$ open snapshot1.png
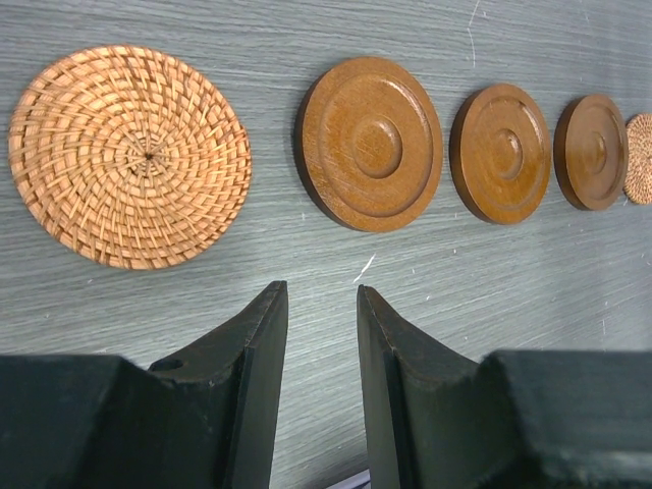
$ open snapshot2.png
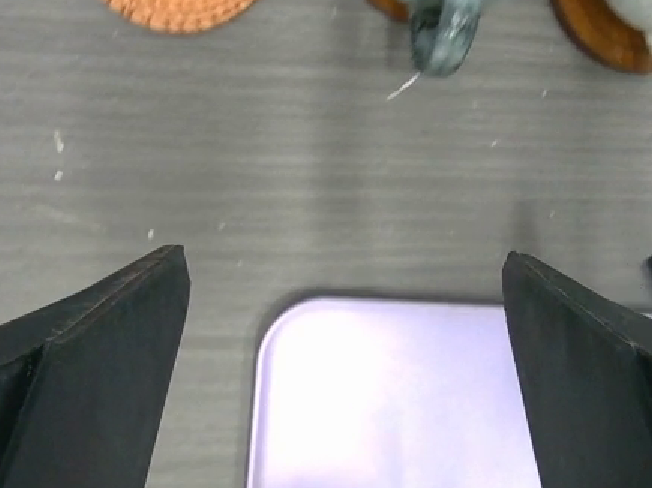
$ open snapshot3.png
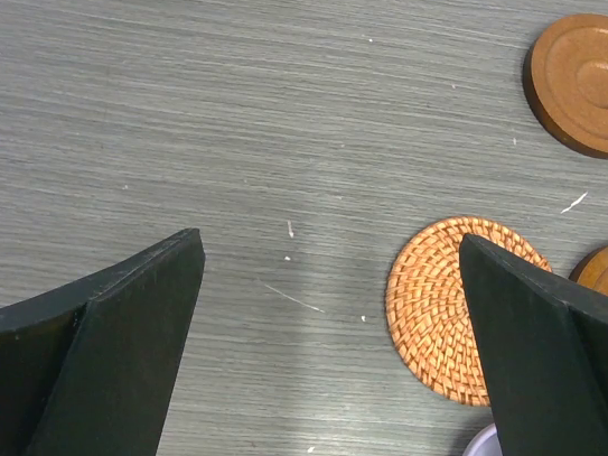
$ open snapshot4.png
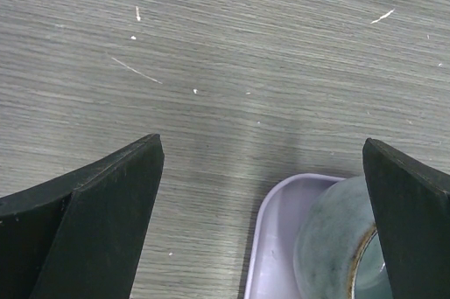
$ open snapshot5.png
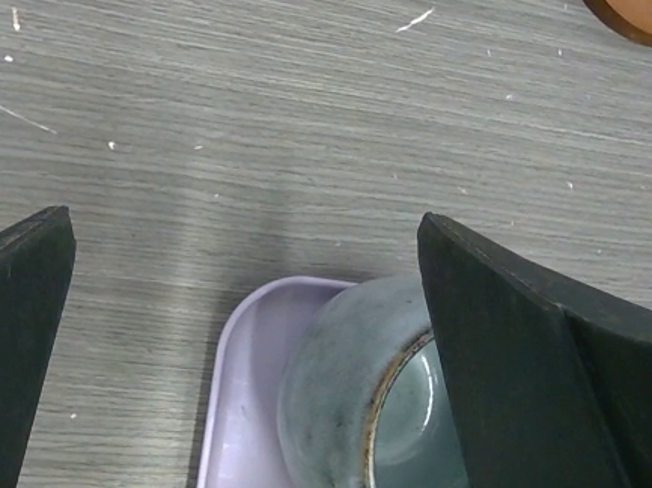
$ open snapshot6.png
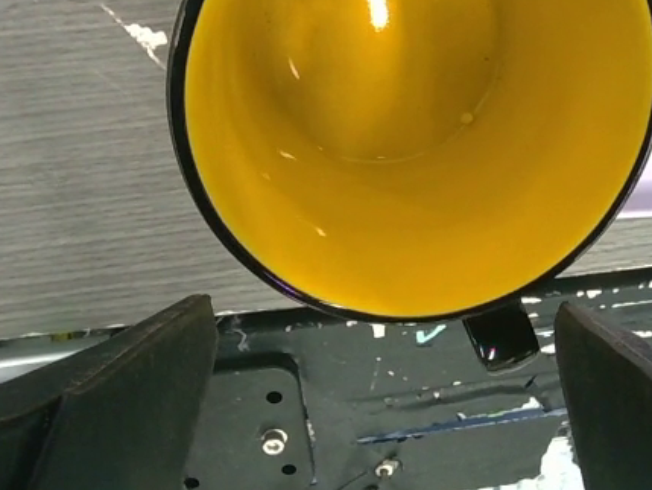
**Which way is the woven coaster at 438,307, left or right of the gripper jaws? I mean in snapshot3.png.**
Right, as far as I can tell.

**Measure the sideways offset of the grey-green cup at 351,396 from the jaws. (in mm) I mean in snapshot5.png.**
It's 31 mm right.

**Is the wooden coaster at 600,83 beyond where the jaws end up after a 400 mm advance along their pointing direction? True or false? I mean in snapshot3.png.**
false

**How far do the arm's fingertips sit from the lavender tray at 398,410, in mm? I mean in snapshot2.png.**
207 mm, roughly.

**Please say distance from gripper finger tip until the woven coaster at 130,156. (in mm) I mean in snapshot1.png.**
116 mm from the fingertips.

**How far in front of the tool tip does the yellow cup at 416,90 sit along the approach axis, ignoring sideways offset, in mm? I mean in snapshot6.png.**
Close to 66 mm.

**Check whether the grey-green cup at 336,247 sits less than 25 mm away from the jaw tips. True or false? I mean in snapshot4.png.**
false

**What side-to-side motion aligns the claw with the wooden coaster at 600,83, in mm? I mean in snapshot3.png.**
188 mm right to line up with the wooden coaster at 600,83.

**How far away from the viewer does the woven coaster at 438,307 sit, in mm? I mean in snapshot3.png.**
253 mm or so.

